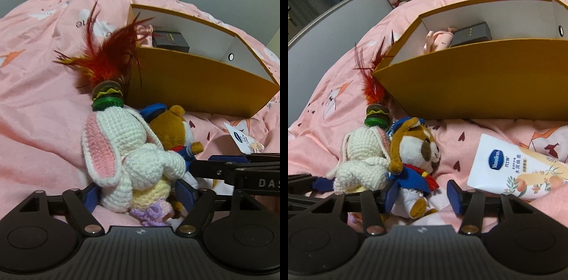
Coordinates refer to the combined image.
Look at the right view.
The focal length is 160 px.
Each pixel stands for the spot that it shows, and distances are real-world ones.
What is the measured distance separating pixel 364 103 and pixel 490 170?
11.24 inches

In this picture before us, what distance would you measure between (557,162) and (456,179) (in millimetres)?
119

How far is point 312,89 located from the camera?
1.03 metres

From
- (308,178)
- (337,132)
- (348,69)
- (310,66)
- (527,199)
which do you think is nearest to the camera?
(527,199)

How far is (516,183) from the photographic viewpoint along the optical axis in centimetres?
10.9

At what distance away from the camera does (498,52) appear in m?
0.12

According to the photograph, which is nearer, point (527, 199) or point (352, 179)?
point (527, 199)

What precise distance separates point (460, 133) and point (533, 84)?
112mm

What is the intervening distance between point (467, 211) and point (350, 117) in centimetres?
30.0

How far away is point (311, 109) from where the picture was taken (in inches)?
17.43

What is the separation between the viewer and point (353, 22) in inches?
47.02

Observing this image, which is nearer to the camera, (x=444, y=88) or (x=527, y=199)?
(x=527, y=199)

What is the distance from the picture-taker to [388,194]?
0.332ft

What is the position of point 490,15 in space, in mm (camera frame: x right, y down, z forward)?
(127, -251, 232)

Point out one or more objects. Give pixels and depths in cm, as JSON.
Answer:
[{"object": "white lotion tube", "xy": [518, 170], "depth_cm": 11.6}, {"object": "blue jacket", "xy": [411, 178], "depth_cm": 14.2}]

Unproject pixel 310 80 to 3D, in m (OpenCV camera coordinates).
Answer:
(-0.963, -0.501, 1.005)

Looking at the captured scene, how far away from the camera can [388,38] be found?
360 mm

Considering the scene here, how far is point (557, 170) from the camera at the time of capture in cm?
10.5
